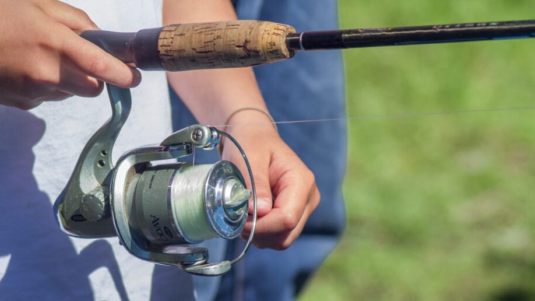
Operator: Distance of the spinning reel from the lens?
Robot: about 28.7 in
